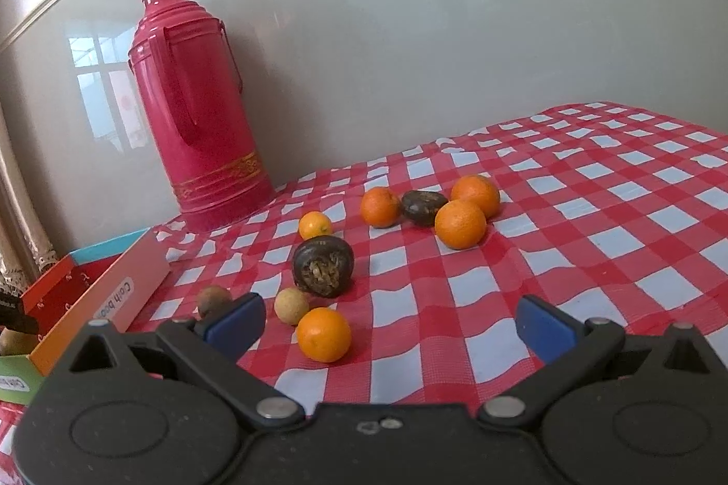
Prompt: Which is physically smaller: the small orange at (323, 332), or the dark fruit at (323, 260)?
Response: the small orange

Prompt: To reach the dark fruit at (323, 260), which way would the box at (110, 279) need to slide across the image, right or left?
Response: right

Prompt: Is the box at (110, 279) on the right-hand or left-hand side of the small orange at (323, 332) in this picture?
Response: left

